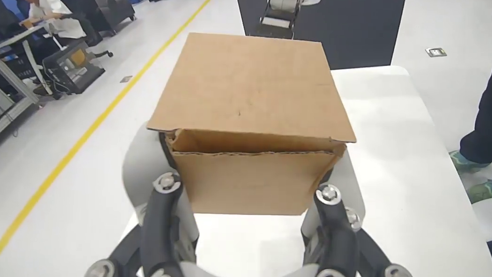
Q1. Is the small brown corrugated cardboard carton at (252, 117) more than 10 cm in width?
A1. no

